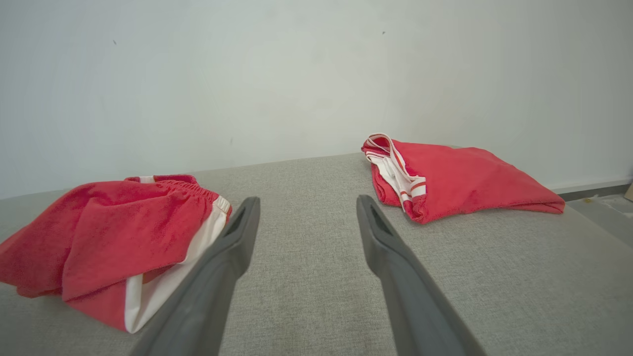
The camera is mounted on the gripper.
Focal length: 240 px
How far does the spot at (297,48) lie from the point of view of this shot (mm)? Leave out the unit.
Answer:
519
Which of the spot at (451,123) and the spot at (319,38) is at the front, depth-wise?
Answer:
spot at (319,38)
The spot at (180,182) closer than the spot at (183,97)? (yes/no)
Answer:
yes
